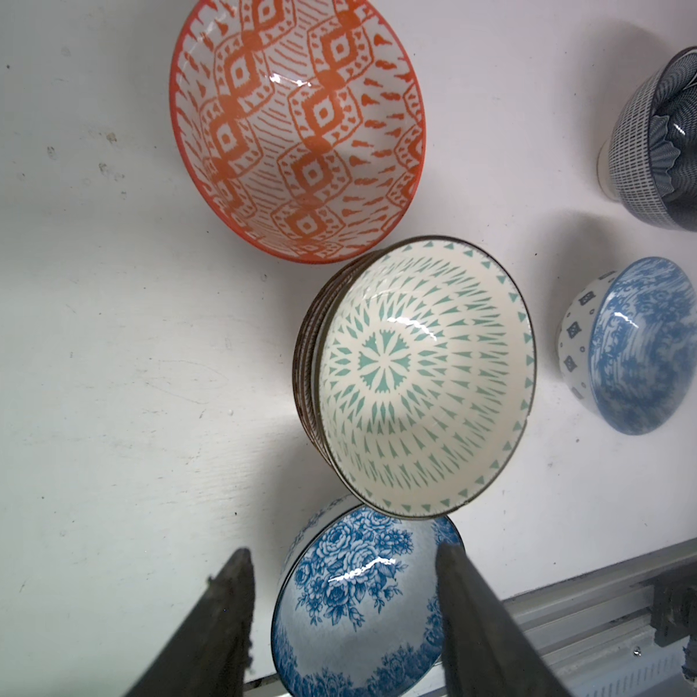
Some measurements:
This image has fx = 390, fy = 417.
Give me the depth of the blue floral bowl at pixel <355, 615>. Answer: Around 256 millimetres.
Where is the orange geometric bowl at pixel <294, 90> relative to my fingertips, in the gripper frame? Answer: 31 millimetres left / 107 millimetres up / 184 millimetres forward.
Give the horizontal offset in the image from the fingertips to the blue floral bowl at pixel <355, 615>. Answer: 3 millimetres right.
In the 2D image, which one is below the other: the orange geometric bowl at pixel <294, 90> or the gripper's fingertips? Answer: The gripper's fingertips.
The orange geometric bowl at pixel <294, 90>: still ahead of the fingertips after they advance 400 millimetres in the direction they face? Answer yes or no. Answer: No.
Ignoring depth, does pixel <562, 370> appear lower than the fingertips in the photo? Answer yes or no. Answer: No.
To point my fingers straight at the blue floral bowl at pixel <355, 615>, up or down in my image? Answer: Down.
